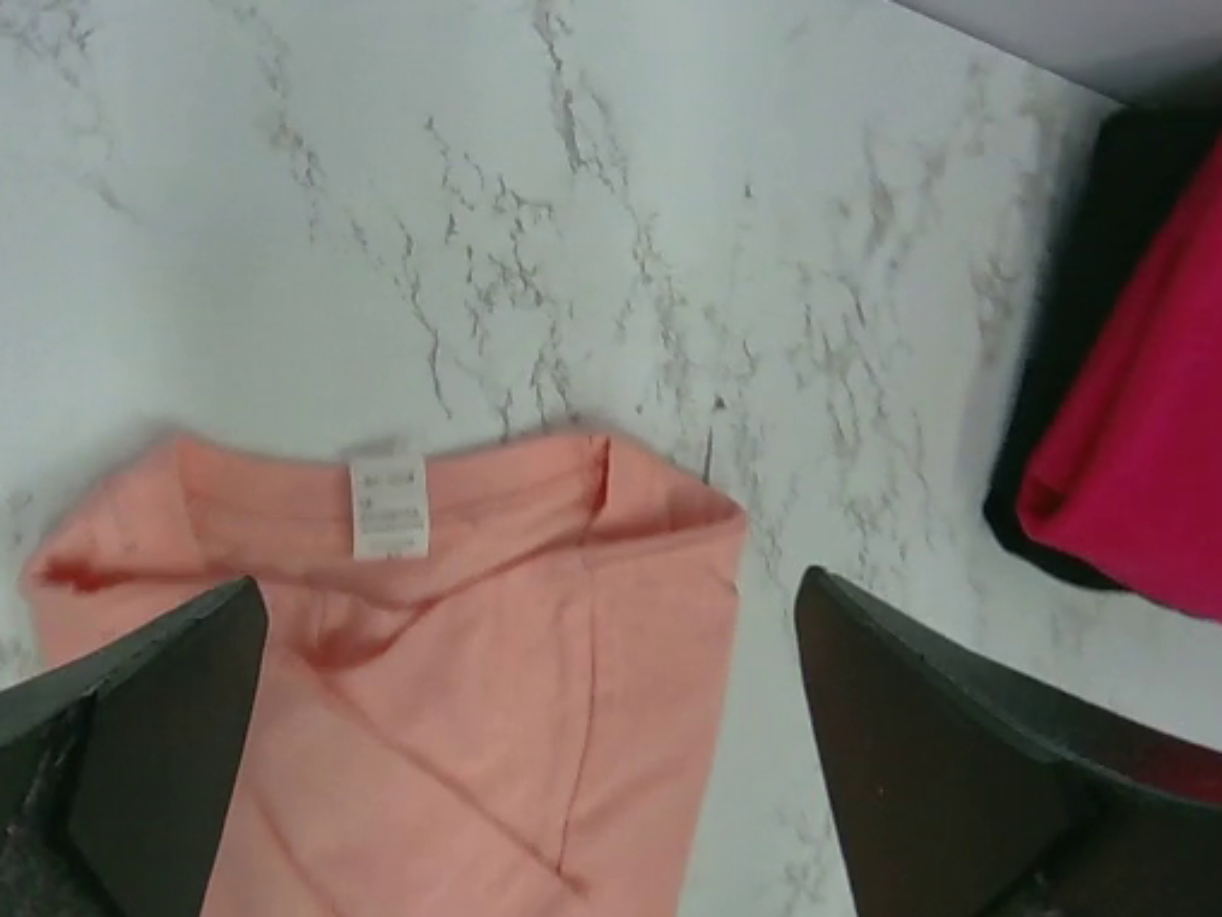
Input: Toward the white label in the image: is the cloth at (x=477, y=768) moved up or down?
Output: up
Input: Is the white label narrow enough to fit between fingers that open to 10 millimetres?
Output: no
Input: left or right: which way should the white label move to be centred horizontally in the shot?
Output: right
